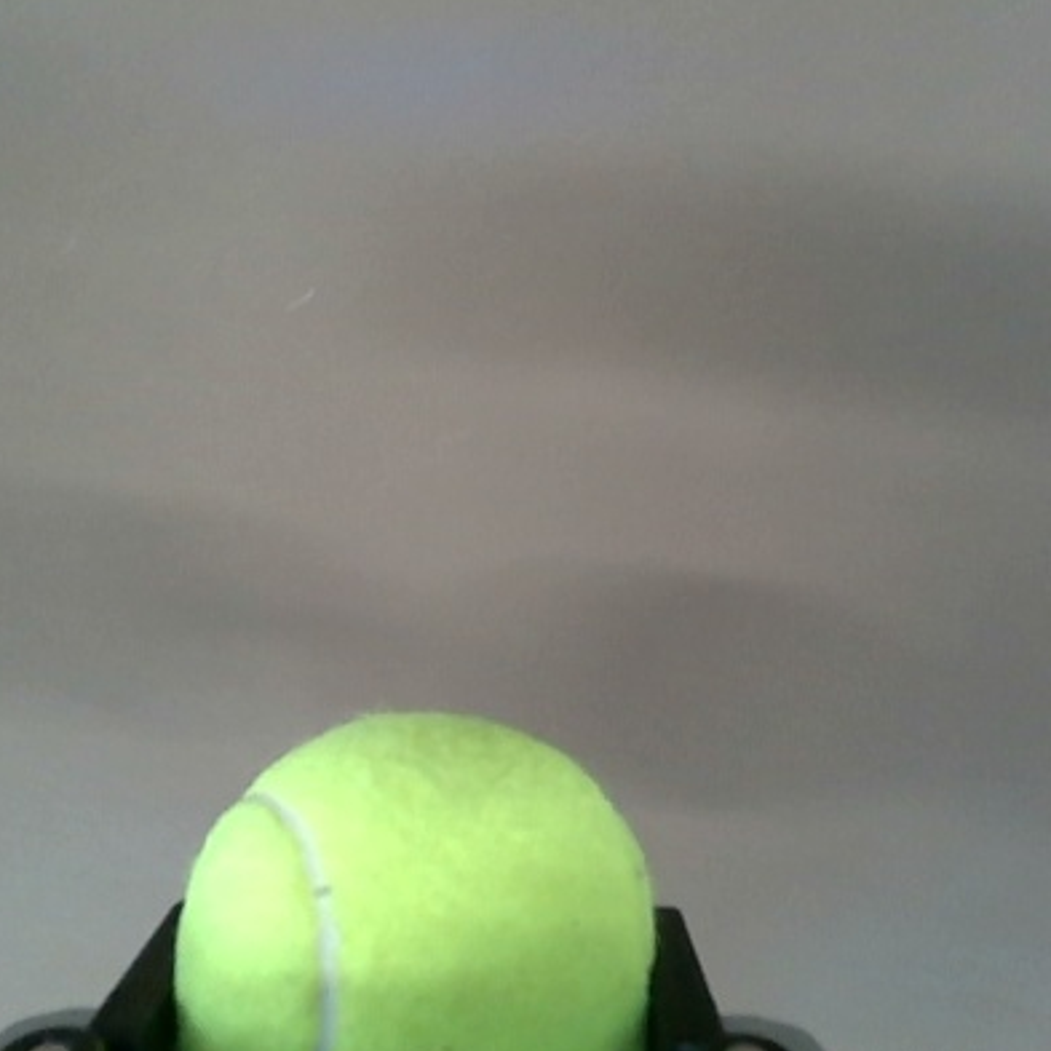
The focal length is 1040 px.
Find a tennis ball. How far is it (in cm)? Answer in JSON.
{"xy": [415, 950], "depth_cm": 11.7}
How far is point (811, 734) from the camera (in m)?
0.221
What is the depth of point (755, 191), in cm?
16.5
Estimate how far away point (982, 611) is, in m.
0.203
